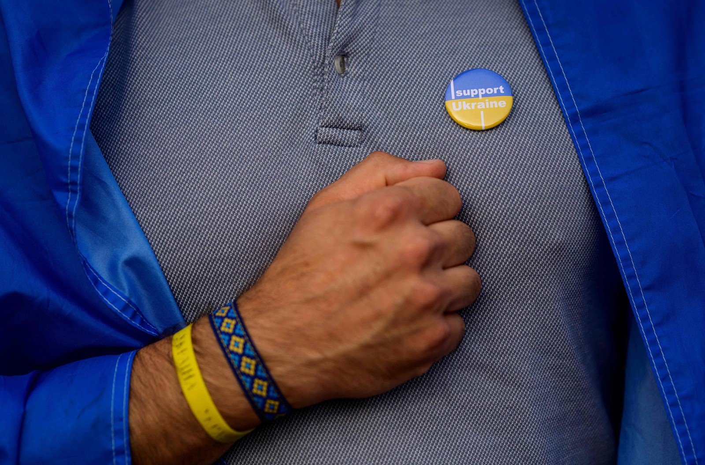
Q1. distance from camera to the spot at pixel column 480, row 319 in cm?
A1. 40.8 centimetres

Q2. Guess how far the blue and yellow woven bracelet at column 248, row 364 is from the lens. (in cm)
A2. 37.3 centimetres

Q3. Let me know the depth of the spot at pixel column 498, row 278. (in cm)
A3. 40.6 centimetres

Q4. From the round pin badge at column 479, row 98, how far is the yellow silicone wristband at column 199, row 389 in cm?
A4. 22.3 centimetres

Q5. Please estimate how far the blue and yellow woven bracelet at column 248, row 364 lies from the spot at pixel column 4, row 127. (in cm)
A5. 19.8 centimetres

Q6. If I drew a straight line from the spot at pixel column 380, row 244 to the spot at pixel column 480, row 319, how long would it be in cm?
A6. 8.2 centimetres

